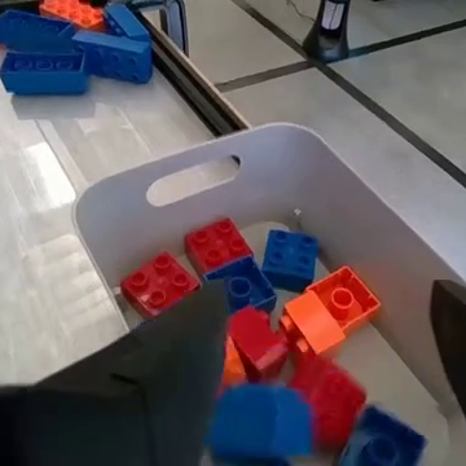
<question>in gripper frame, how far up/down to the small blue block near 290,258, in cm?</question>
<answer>5.0 cm down</answer>
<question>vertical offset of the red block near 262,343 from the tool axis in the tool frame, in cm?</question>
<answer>7.0 cm down</answer>
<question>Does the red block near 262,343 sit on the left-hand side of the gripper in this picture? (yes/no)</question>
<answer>yes</answer>
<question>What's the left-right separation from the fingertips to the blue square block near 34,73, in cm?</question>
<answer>21.9 cm to the left</answer>
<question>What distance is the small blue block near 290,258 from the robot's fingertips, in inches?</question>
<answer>~5.8 in</answer>
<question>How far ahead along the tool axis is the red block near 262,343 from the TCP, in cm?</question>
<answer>~8.0 cm</answer>
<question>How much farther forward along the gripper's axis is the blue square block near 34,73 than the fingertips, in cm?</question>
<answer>~27.2 cm</answer>
